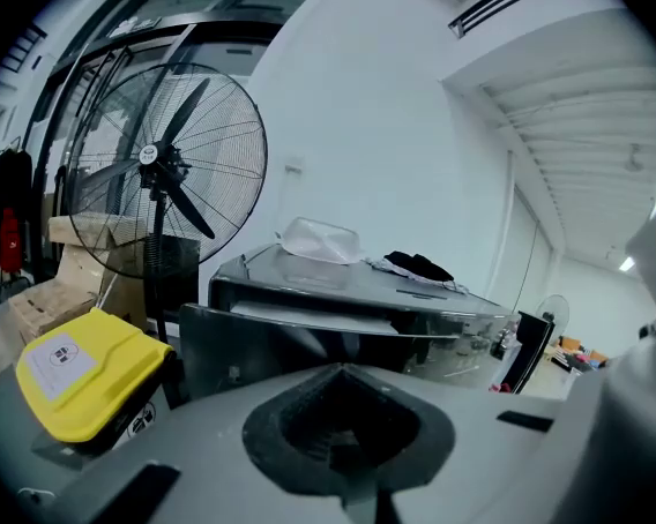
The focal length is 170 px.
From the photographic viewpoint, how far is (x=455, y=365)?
0.166m

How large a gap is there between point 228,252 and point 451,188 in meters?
1.473

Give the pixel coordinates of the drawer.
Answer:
(299,317)

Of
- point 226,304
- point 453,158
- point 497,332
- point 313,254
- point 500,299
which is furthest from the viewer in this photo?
point 500,299

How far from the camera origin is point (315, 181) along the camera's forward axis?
33.87 inches

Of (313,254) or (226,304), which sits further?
(313,254)

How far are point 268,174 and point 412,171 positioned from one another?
842 mm

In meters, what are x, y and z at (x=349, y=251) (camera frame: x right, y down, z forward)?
(0.049, -0.026, 0.401)

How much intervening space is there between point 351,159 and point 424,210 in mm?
560

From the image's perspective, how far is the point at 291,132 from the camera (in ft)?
2.589

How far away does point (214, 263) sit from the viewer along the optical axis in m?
0.802

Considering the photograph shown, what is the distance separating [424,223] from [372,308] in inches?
43.30

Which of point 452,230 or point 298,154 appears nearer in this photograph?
point 298,154

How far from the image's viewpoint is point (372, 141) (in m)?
0.880

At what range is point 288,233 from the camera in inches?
14.61

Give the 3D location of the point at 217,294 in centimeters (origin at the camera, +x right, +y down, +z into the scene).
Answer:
(-10.3, 2.9, 14.7)

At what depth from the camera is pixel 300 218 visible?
1.247 feet

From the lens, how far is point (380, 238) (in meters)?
0.983
